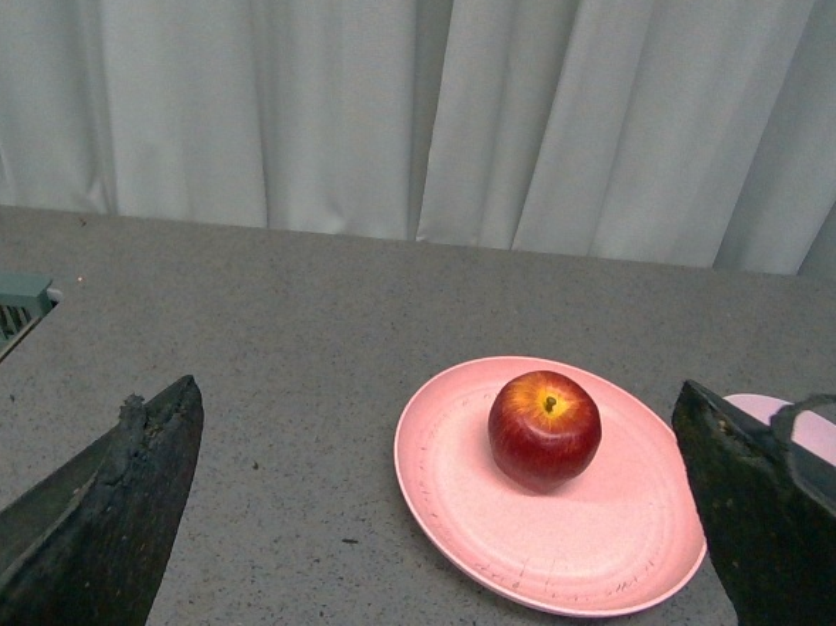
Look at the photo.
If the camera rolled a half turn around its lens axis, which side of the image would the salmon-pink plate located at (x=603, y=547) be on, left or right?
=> Left.
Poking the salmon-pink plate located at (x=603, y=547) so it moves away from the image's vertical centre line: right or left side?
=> Left.
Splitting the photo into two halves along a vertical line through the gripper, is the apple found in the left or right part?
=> Right.
